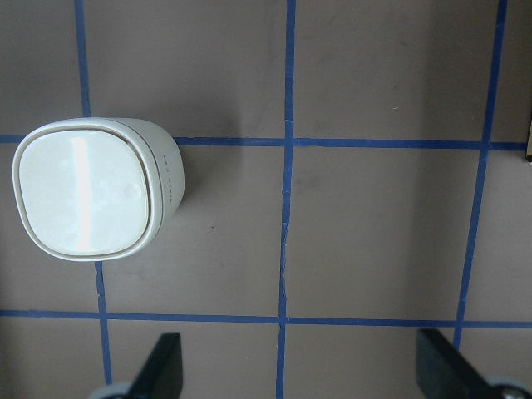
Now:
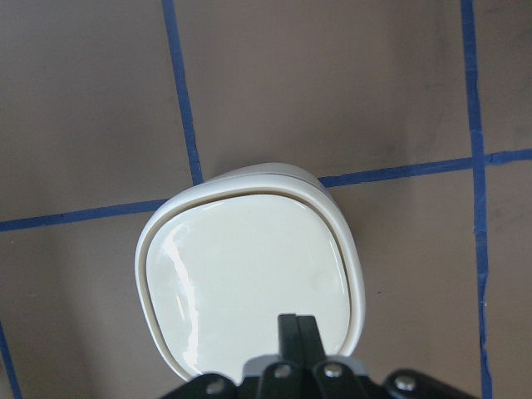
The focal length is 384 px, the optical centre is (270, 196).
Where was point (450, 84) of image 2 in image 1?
[274, 84]
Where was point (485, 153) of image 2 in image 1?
[294, 137]
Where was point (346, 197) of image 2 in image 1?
[195, 154]
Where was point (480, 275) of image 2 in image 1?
[283, 224]
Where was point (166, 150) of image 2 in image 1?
[65, 98]
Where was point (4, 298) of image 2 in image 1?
out of view
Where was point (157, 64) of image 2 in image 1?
[65, 32]
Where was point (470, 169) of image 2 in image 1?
[283, 147]
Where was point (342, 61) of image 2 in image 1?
[200, 55]
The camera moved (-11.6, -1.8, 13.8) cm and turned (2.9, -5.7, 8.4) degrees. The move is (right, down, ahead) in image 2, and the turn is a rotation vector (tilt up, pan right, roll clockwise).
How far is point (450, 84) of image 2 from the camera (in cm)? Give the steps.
Same point in image 1: (274, 84)
Lens distortion: small
With the camera's turn undone = (274, 84) rotated by (-2.9, 5.7, -8.4) degrees = (297, 102)
Shift in x = 297 − 450 = -153 px
Pixels from centre = 297 − 270 = 27 px
Depth = (focal length × move right − pixels from centre × move ahead) ÷ shift = (384 × (-11.6) − 27 × 13.8) ÷ (-153) = (-4454.4 − 372.6) ÷ (-153) = -4827 ÷ (-153) = 31.5 cm
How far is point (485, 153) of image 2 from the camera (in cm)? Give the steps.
Same point in image 1: (294, 137)
Lens distortion: small
With the camera's turn undone = (294, 137) rotated by (-2.9, 5.7, -8.4) degrees = (325, 151)
Shift in x = 325 − 485 = -160 px
Pixels from centre = 325 − 270 = 55 px
Depth = (focal length × move right − pixels from centre × move ahead) ÷ shift = (384 × (-11.6) − 55 × 13.8) ÷ (-160) = (-4454.4 − 759) ÷ (-160) = -5213.4 ÷ (-160) = 32.6 cm
